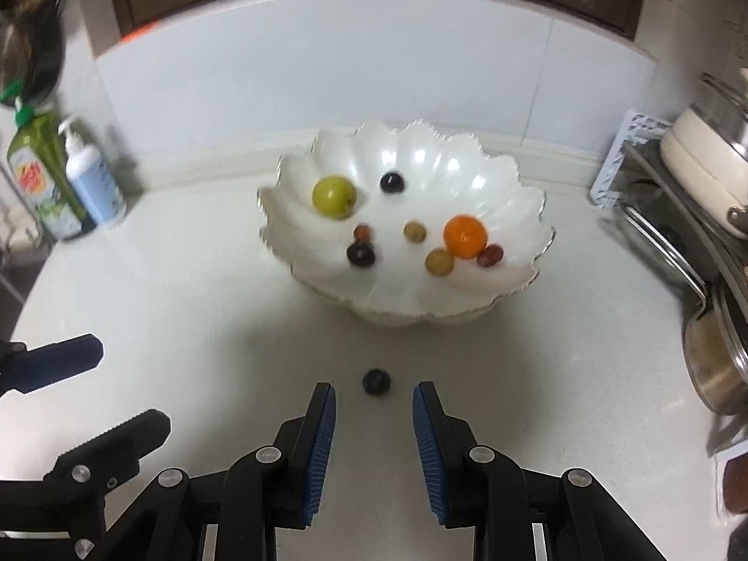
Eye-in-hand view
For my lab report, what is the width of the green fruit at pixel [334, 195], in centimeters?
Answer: 4.7 cm.
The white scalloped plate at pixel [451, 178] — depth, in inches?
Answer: 14.9 in.
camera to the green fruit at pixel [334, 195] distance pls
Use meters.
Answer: 0.329 m.
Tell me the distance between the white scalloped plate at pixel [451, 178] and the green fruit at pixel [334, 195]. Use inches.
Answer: 5.8 in.
